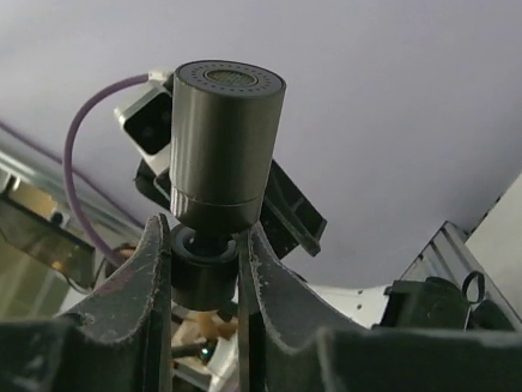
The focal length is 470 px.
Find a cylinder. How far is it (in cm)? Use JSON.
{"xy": [226, 102], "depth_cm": 10.6}
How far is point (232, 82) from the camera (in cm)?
11.2
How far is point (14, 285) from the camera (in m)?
3.786
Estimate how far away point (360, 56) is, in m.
0.713
